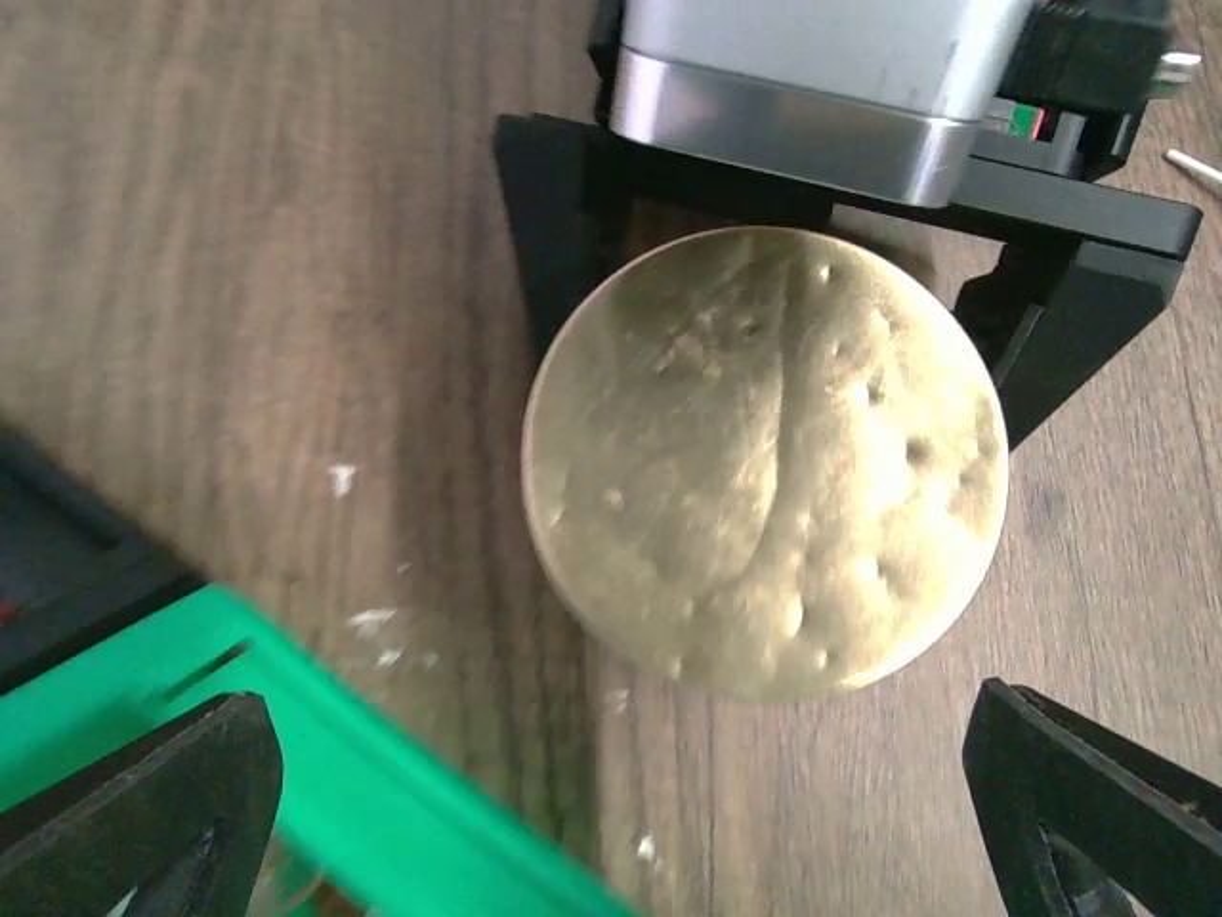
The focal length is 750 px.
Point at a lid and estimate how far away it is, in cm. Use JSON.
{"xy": [764, 459], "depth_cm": 12.5}
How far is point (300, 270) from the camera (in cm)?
20.3
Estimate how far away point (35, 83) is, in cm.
21.2
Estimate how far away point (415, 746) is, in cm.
14.9
